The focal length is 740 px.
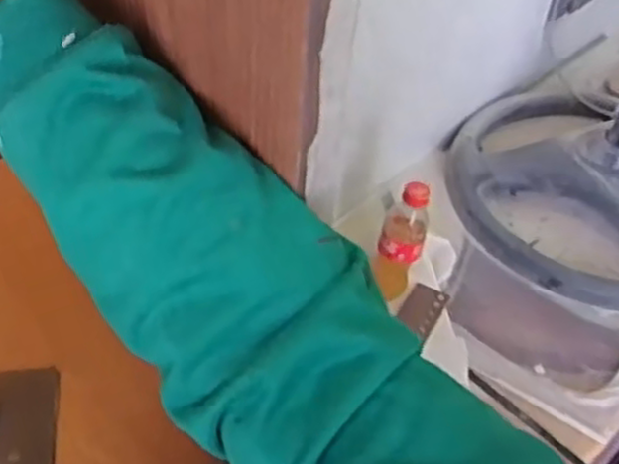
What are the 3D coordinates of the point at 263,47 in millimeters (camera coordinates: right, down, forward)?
(-17, -65, 257)

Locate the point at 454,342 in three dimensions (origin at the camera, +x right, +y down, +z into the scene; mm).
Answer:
(170, 131, 971)

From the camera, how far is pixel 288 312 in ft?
0.903

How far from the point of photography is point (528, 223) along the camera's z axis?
3.673 feet

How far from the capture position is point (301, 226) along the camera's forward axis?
0.940 ft

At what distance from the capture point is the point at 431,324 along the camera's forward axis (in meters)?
0.988

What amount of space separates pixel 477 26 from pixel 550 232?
31.0 centimetres

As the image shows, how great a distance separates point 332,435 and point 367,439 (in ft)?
0.039

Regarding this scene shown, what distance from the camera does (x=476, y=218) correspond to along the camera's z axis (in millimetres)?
1098

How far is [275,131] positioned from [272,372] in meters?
0.087

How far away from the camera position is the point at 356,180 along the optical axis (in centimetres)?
110.3

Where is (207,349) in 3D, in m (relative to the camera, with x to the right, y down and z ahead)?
(-0.039, 0.043, 0.277)

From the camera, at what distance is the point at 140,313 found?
287mm

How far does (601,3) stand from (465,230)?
0.526m

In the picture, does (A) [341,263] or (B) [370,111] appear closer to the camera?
(A) [341,263]

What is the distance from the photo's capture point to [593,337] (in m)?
1.011

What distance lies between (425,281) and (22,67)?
0.809 metres

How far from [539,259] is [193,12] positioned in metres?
0.849

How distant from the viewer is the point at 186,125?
0.944 feet
